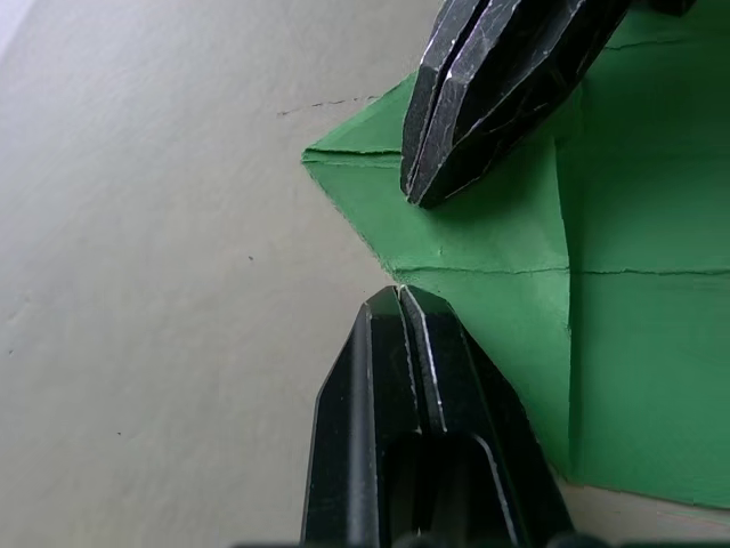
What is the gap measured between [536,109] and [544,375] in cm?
5.5

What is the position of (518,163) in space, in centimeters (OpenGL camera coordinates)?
(3.7, 2.6, -10.9)

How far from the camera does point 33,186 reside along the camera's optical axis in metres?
0.147

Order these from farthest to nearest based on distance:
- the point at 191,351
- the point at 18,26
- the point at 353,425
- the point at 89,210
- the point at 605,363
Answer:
1. the point at 18,26
2. the point at 89,210
3. the point at 191,351
4. the point at 605,363
5. the point at 353,425

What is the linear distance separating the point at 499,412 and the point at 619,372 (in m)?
0.040

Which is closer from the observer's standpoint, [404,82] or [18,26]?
[404,82]

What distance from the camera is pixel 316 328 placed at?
10.8 cm

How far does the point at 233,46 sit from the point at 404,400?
0.461 feet

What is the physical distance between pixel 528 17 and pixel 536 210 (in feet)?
0.131

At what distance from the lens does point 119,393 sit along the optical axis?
114 millimetres

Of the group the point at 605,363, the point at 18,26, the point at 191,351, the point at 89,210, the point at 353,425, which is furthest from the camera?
the point at 18,26

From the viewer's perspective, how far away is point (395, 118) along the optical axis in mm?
125

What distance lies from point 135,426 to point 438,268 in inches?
3.28

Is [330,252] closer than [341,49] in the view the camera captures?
Yes

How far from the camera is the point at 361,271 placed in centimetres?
11.1

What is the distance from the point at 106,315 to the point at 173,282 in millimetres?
21

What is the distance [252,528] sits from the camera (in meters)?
0.095

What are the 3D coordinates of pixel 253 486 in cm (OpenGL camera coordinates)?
(-2.4, -4.7, -9.8)

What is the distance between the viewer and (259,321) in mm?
113

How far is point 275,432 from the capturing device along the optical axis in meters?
0.101

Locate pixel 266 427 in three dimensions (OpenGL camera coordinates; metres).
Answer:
(-0.022, -0.035, -0.102)

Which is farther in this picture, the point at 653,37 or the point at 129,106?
the point at 129,106

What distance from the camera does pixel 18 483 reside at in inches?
4.28
